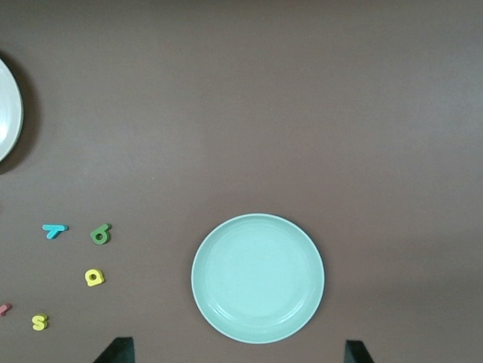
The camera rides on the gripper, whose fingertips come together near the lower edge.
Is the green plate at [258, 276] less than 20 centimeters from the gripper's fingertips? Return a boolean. false
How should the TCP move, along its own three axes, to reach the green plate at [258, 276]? 0.3 centimeters to the right; 7.6 centimeters down; 38.1 centimeters forward
